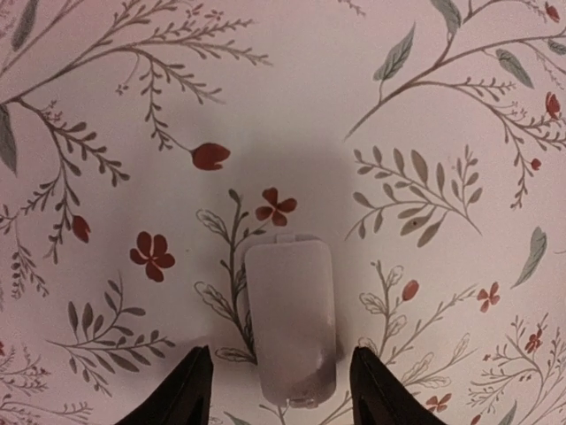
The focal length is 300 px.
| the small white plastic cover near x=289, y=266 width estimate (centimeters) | 2.8 |
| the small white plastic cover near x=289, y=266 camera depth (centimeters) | 9.6 |
